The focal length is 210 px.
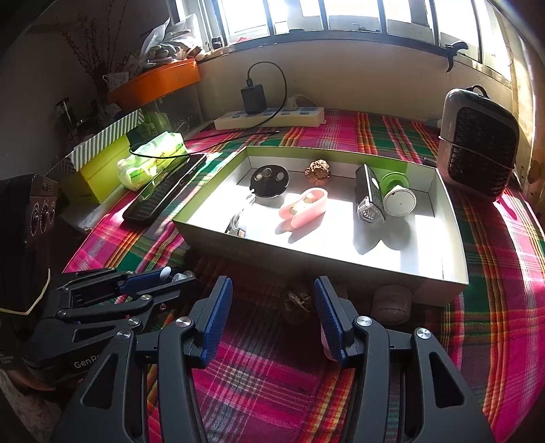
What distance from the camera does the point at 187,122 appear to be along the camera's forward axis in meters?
0.515

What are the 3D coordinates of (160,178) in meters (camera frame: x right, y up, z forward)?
(-0.184, 0.083, 0.307)

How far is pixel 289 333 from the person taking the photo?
13.1 centimetres

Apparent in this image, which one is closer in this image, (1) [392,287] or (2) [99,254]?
(1) [392,287]

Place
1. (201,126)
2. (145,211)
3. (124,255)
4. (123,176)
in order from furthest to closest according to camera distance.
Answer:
(201,126) → (123,176) → (145,211) → (124,255)

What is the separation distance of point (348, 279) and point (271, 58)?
0.545 metres

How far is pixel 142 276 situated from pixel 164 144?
0.965 ft

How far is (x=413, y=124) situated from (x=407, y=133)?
8.5cm

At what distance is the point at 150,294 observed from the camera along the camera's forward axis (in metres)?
0.119

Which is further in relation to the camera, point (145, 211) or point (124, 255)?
point (145, 211)

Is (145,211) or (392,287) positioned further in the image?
(145,211)

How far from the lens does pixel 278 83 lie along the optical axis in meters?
0.453

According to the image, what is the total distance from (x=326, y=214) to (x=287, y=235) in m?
0.045

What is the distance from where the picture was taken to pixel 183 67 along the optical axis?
387 millimetres

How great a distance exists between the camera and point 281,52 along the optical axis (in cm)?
38.7

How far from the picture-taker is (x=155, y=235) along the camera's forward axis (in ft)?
0.745

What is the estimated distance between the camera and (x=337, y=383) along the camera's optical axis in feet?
0.328

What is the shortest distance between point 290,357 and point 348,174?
202 millimetres

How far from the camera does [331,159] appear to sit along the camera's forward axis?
0.227m

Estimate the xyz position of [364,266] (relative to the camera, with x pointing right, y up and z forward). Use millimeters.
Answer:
(56, -23, 116)

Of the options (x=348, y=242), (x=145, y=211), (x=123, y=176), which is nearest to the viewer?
(x=348, y=242)

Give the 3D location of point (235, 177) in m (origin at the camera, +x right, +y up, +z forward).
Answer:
(-0.045, 0.064, 0.255)

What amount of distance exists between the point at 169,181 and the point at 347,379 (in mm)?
326
